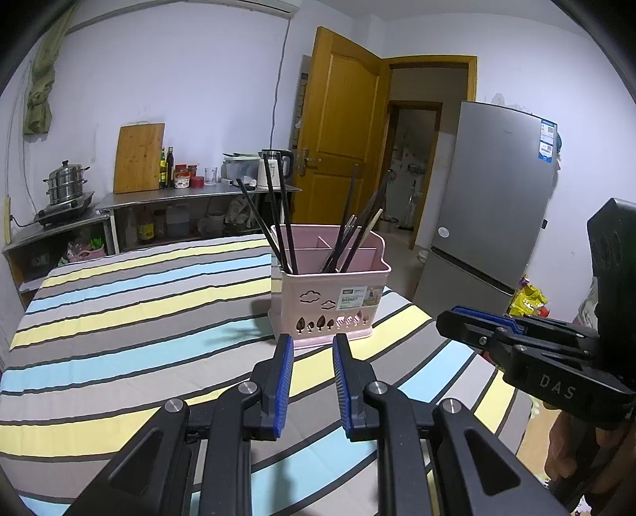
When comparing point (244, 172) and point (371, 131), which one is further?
point (371, 131)

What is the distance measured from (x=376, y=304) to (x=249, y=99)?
5.673 feet

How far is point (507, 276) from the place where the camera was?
0.81 meters

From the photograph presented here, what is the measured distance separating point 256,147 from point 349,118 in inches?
28.36

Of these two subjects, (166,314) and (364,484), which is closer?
(364,484)

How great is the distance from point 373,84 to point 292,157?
3.356 ft

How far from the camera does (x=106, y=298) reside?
1.056 feet

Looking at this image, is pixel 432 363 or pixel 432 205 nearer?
pixel 432 363

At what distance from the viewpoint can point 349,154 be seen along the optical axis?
1.67m

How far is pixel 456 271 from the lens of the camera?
101.6 centimetres

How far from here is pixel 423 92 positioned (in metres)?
2.20

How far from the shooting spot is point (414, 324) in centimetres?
38.6

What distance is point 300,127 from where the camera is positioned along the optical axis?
1.36 meters

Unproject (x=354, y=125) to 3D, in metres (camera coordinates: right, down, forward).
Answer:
(0.295, -1.137, 1.559)

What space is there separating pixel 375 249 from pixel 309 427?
0.25m

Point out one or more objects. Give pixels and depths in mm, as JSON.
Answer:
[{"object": "striped tablecloth", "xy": [139, 317], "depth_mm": 305}, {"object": "grey fridge", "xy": [496, 206], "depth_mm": 787}, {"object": "pink divided basket", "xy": [326, 301], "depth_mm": 298}]

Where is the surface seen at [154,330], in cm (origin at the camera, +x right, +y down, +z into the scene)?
(-23.2, 7.7, 29.2)

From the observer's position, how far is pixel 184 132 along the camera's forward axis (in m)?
1.21
